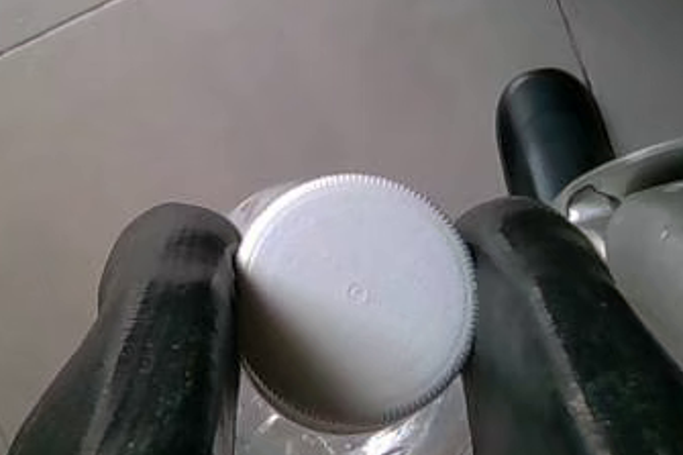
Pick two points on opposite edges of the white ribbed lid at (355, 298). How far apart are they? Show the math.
Physical size ≈ 2.7 cm
Opposite edges: (355, 176), (355, 429)
Size in pixels = 429 − 176 = 253 px
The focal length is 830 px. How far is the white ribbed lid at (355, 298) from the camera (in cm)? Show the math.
Depth = focal length × physical size ÷ size in pixels = 830 × 2.7 ÷ 253 = 8.9 cm
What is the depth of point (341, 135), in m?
0.629
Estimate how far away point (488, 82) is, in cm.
59.6
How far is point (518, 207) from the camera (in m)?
0.095
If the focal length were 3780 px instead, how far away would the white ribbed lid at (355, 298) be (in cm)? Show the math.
Depth = focal length × physical size ÷ size in pixels = 3780 × 2.7 ÷ 253 = 40.3 cm
